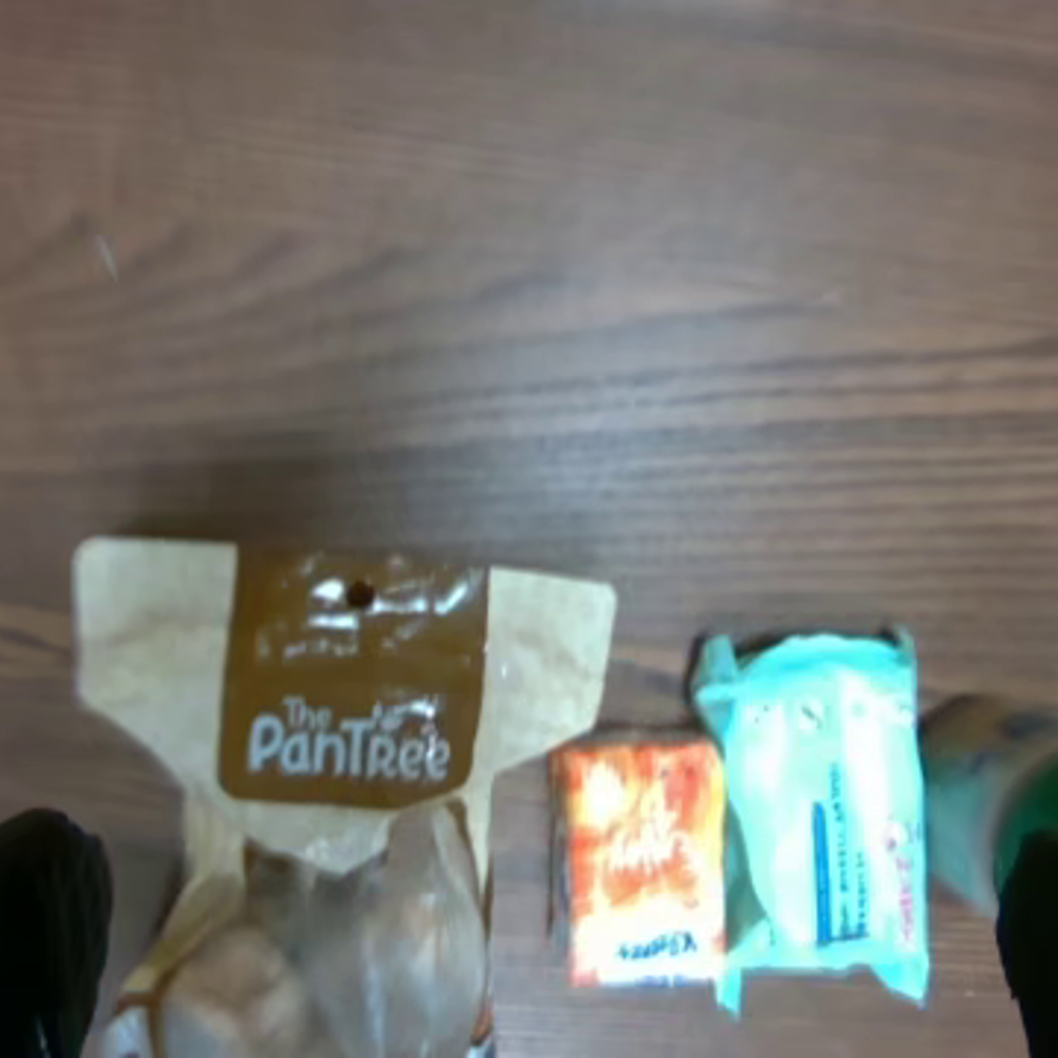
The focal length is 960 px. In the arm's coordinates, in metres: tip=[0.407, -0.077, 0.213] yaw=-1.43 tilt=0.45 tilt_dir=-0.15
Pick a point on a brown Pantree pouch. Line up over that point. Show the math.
Brown Pantree pouch: pixel (336, 686)
Going straight down, the gripper lands at: (456, 638)
Error right in the picture ≈ -0.032 m
Error up in the picture ≈ -0.013 m
Picture right, in the arm's axes = (cos(yaw), sin(yaw)) = (cos(-1.43), sin(-1.43)) = (0.140, -0.990)
Picture up, in the arm's axes = (-sin(yaw), cos(yaw)) = (0.990, 0.140)
Move = error right × picture right + error up × picture up = -0.032 × (0.140, -0.990) + (-0.013) × (0.990, 0.140) = (-0.017, 0.030) m
Target = tip + move = (0.407, -0.077) + (-0.017, 0.030) = (0.390, -0.047) m
Distance to move = √((-0.017)² + 0.030²) = 0.034 m
Lined up before the move (within 0.02 m)? 0.034 ≥ 0.02, so no
